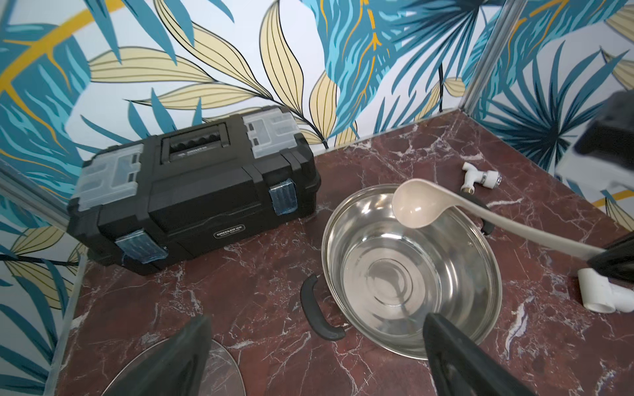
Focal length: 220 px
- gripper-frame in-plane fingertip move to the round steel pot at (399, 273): right by 0.166 m, down by 0.238 m
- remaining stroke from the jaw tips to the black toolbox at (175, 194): 0.260 m
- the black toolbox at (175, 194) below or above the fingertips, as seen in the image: above
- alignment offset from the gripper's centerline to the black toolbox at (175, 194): left by 0.229 m, down by 0.071 m
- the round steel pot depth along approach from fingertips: 0.267 m
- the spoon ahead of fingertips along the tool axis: 0.250 m
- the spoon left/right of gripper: right
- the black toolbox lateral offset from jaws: left by 0.229 m
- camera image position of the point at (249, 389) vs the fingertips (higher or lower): lower
